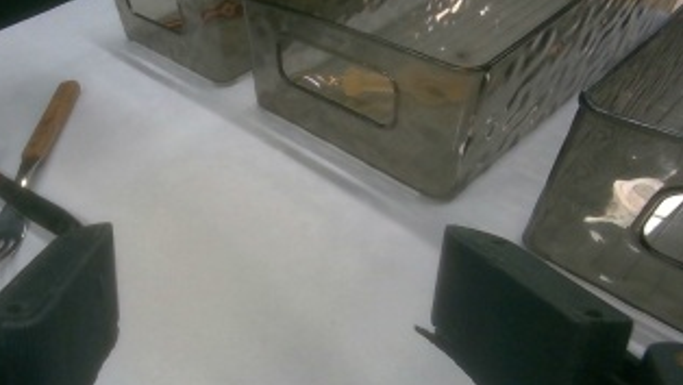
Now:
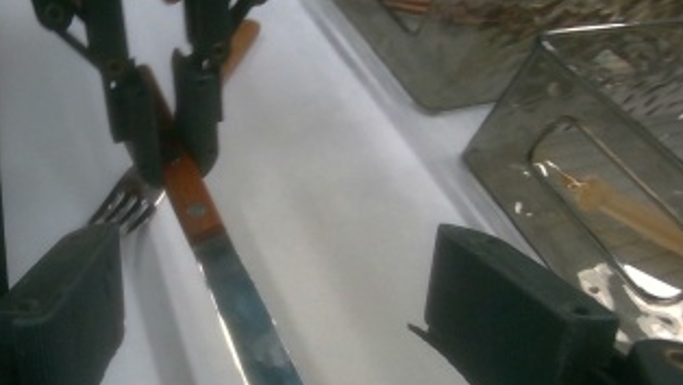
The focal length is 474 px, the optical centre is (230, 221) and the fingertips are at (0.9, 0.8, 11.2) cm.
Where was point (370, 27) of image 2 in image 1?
[164, 45]
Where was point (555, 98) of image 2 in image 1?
[270, 30]
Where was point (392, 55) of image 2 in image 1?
[186, 56]
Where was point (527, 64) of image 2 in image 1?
[246, 15]
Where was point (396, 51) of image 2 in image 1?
[186, 51]
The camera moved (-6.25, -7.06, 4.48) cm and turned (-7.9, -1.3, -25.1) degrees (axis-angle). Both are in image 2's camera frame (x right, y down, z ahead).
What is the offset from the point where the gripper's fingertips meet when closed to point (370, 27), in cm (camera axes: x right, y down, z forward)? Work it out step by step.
In image 1: (164, 45)
Lens distortion: small
Corrected for the turn = (164, 45) rotated by (7.9, 1.3, 25.1) degrees = (271, -42)
Shift in x = 271 - 370 = -99 px
Pixels from centre = 271 - 230 = 41 px
Depth = (focal length * move right - pixels from centre * move ahead) / shift = (474 * (-6.25) - 41 * 4.48) / (-99) = (-2962.5 - 183.68) / (-99) = -3146.18 / (-99) = 31.8 cm
Right of the camera = (x - centre x) * depth / focal length = (370 - 230) * 31.8 / 474 = 9.4 cm
Down from the camera = (y - centre y) * depth / focal length = (27 - 221) * 31.8 / 474 = -13.0 cm
From the fingertips = (right, down, depth) - fingertips = (9.4, -13.0, 31.8) - (0.9, 0.8, 11.2) = (8.5, -13.8, 20.6) cm
Between the fingers? no
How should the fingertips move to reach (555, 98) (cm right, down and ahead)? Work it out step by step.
In image 1: (270, 30)
Lens distortion: small
Corrected for the turn = (270, 30) rotated by (7.9, 1.3, 25.1) degrees = (381, -9)
Shift in x = 381 - 555 = -174 px
Pixels from centre = 381 - 230 = 151 px
Depth = (focal length * move right - pixels from centre * move ahead) / shift = (474 * (-6.25) - 151 * 4.48) / (-174) = (-2962.5 - 676.48) / (-174) = -3638.98 / (-174) = 20.9 cm
Right of the camera: about 14.5 cm
Down from the camera: about -5.5 cm
From the fingertips = (right, down, depth) - fingertips = (14.5, -5.5, 20.9) - (0.9, 0.8, 11.2) = (13.6, -6.3, 9.7) cm
Between the fingers? no
